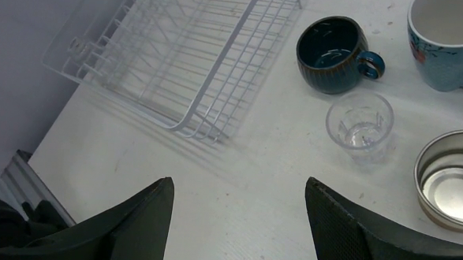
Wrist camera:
(1) How far should you strafe to line up with the cup seen at (338, 34)? In inches, please. Answer in JSON. Positive means left.
Solution: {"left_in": -5}
(2) What forward distance along the approach axis separates the fingertips from the cup seen at (338, 34)? In inches, please. Answer in JSON.
Solution: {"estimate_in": 10}
